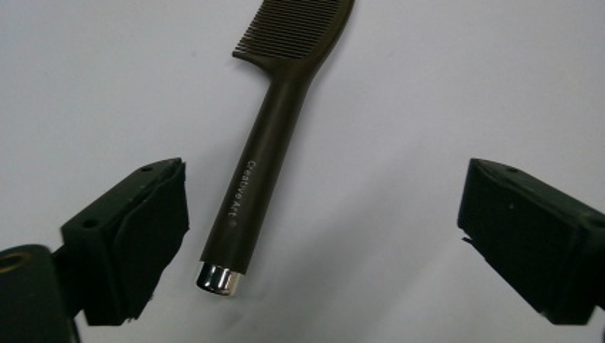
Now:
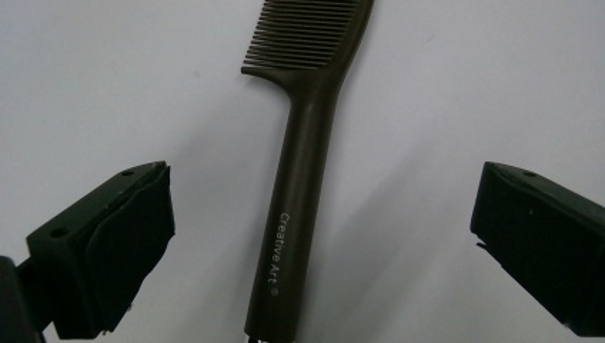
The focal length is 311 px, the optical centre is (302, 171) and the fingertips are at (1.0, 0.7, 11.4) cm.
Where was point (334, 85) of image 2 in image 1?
[309, 72]
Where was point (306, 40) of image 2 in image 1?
[290, 36]
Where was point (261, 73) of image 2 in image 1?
[249, 58]
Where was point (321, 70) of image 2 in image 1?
[300, 60]
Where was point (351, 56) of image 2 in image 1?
[326, 53]
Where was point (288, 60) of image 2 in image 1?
[273, 51]
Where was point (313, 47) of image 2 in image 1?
[295, 42]
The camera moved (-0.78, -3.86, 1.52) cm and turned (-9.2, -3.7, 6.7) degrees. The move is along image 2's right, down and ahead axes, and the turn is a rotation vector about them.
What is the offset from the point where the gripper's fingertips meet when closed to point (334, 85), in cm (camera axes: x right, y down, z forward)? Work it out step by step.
Same point in image 1: (309, 72)
Lens distortion: small
Corrected for the turn = (309, 72) rotated by (9.2, 3.7, -6.7) degrees = (315, 12)
Shift in y = 12 - 85 = -73 px
Pixels from centre = 12 - 171 = -159 px
Depth = (focal length * move down - pixels from centre * move ahead) / shift = (311 * (-3.86) - (-159) * 1.52) / (-73) = (-1200.46 - (-241.68)) / (-73) = -958.78 / (-73) = 13.1 cm
Right of the camera = (x - centre x) * depth / focal length = (334 - 302) * 13.1 / 311 = 1.3 cm
Down from the camera = (y - centre y) * depth / focal length = (85 - 171) * 13.1 / 311 = -3.6 cm
From the fingertips = (right, down, depth) - fingertips = (1.3, -3.6, 13.1) - (1.0, 0.7, 11.4) = (0.3, -4.3, 1.7) cm
Would the fingertips close on that exact spot? no
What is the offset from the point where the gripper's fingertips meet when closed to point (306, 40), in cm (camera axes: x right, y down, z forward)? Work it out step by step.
Same point in image 1: (290, 36)
Lens distortion: small
Corrected for the turn = (290, 36) rotated by (9.2, 3.7, -6.7) degrees = (290, -26)
Shift in y = -26 - 40 = -66 px
Pixels from centre = -26 - 171 = -197 px
Depth = (focal length * move down - pixels from centre * move ahead) / shift = (311 * (-3.86) - (-197) * 1.52) / (-66) = (-1200.46 - (-299.44)) / (-66) = -901.02 / (-66) = 13.7 cm
Right of the camera = (x - centre x) * depth / focal length = (306 - 302) * 13.7 / 311 = 0.2 cm
Down from the camera = (y - centre y) * depth / focal length = (40 - 171) * 13.7 / 311 = -5.8 cm
From the fingertips = (right, down, depth) - fingertips = (0.2, -5.8, 13.7) - (1.0, 0.7, 11.4) = (-0.8, -6.5, 2.3) cm
Would the fingertips close on that exact spot? no
